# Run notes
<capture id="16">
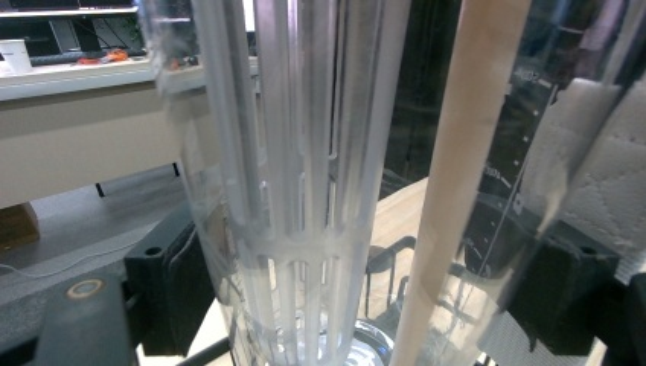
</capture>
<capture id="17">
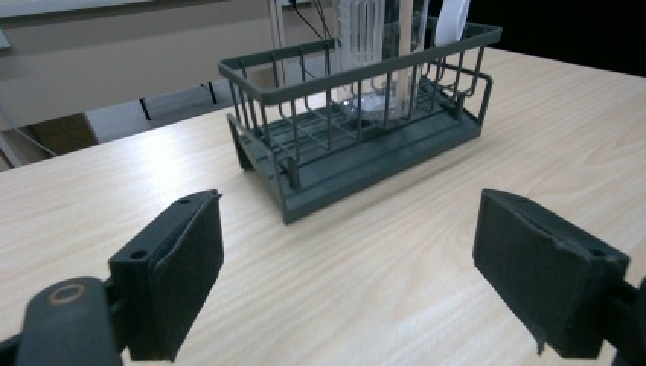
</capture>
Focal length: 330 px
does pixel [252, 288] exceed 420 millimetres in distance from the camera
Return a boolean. false
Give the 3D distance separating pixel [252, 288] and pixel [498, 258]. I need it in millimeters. Roughly 166 millimetres in a straight line.
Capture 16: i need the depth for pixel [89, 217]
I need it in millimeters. 1619 millimetres from the camera.
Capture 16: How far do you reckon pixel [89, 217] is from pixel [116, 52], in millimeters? That's roughly 843 millimetres.
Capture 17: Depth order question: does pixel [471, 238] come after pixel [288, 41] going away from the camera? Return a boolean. false
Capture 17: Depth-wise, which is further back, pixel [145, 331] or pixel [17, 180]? That's pixel [17, 180].
